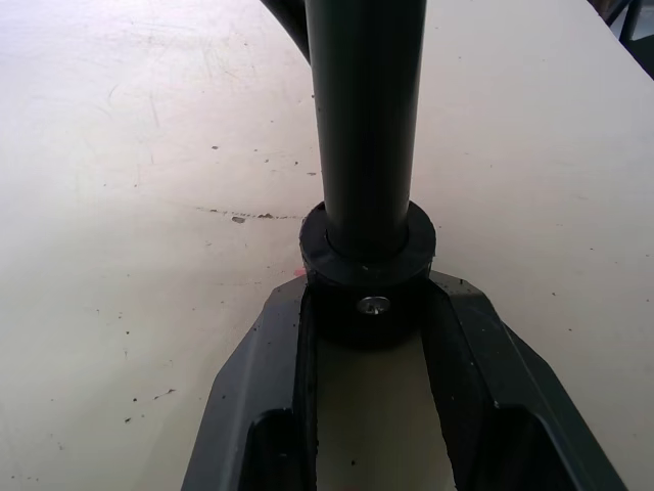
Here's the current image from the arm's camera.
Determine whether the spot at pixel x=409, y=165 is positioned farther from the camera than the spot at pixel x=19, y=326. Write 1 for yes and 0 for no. 0
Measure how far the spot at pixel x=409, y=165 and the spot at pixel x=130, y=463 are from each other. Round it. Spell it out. Eight centimetres
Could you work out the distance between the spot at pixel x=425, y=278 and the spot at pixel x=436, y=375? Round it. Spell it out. Two centimetres
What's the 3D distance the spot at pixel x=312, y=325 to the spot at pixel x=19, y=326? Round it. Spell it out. Eight centimetres
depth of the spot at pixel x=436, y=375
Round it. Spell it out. Eight centimetres
